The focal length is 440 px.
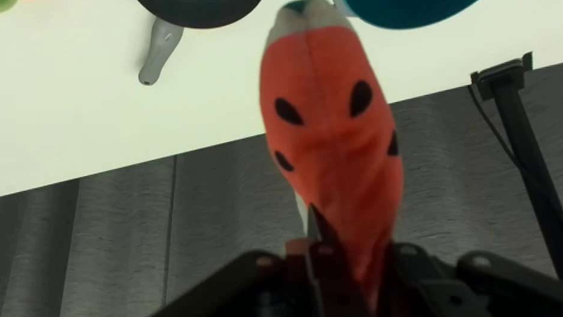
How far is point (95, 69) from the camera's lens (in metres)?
0.484

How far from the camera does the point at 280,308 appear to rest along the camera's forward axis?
0.394 ft

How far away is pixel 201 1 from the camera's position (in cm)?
36.9

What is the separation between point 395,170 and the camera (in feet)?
0.468

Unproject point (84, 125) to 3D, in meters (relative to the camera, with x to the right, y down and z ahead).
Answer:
(-0.264, -0.044, 0.574)

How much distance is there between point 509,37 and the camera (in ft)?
1.668

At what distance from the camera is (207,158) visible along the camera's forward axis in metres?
1.042

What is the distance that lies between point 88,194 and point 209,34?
2.573ft

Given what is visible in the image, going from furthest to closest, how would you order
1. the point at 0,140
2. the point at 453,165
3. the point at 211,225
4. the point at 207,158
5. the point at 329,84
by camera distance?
the point at 207,158, the point at 211,225, the point at 453,165, the point at 0,140, the point at 329,84

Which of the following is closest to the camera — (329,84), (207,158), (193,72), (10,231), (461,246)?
(329,84)

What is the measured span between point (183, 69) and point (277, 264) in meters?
0.415

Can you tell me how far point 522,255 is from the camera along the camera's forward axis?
0.764 m

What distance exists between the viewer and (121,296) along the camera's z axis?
939 mm

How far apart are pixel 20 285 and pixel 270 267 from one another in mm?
1090

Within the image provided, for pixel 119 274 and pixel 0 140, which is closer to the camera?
pixel 0 140

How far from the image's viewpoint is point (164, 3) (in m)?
0.369

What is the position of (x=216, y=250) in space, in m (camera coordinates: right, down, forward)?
(-0.140, 0.198, 0.930)

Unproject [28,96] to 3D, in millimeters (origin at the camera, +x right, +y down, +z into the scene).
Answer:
(-303, -74, 511)

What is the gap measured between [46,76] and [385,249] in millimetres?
478

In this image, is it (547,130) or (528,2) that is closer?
(528,2)

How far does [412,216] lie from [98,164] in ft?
1.785

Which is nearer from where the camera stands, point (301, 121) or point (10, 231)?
point (301, 121)

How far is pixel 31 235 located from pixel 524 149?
1.055 m
